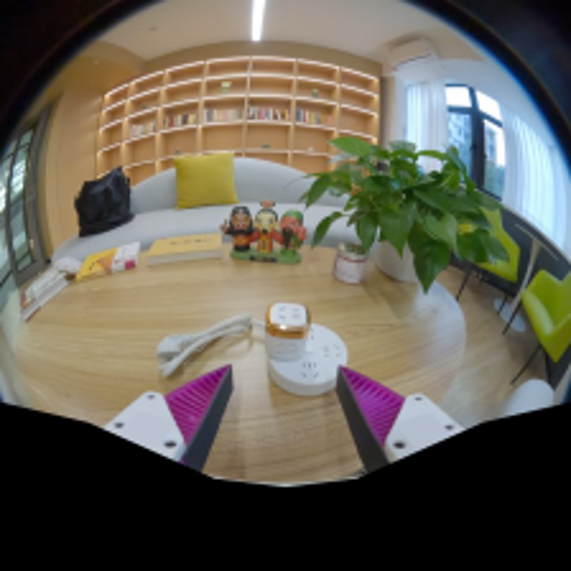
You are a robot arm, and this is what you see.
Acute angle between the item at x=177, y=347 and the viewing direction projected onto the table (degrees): 40
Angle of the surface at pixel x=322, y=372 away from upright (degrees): 87
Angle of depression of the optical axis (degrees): 32
